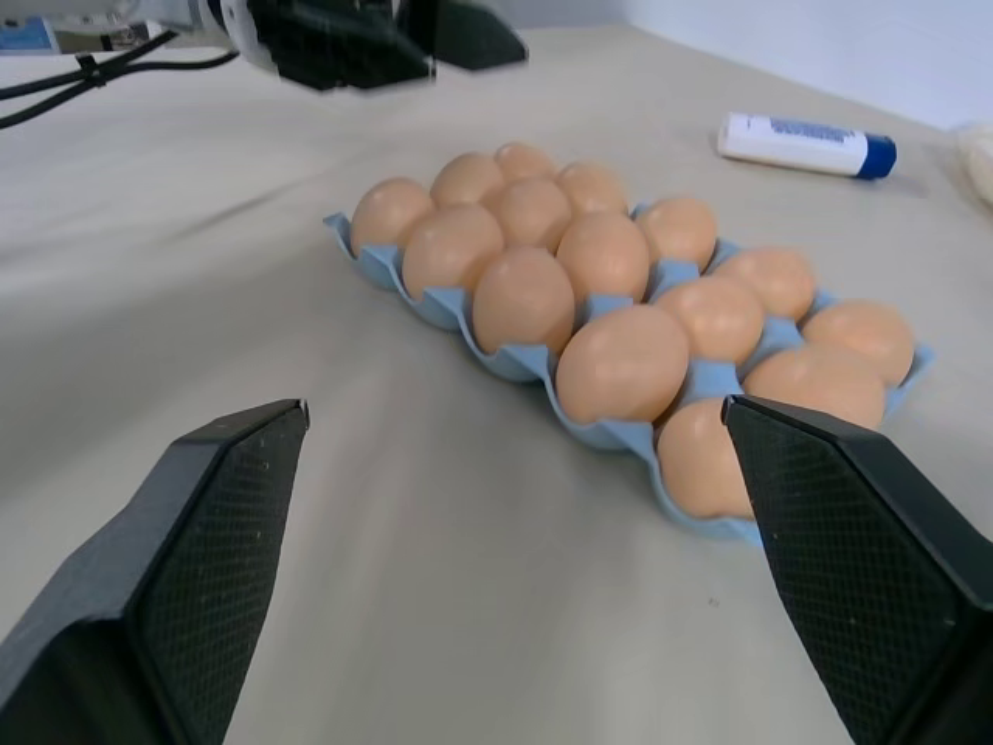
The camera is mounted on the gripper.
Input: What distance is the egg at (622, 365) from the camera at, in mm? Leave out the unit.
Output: 214
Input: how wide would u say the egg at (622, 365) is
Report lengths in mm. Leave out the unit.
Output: 46
